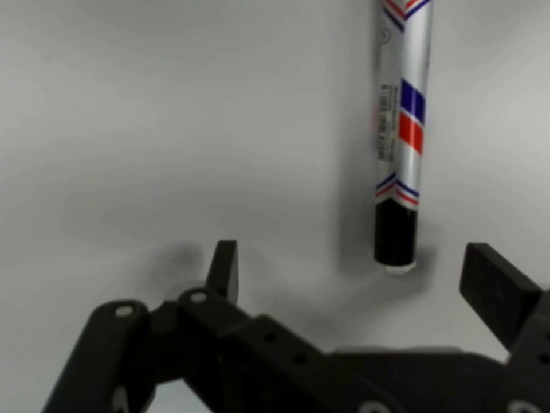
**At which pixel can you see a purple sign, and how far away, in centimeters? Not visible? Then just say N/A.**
N/A

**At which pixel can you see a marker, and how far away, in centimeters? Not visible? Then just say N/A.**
(400, 137), 14.1 centimetres

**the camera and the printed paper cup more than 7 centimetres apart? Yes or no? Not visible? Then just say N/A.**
N/A

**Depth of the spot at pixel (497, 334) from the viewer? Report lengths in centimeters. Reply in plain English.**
13.5 centimetres, roughly.

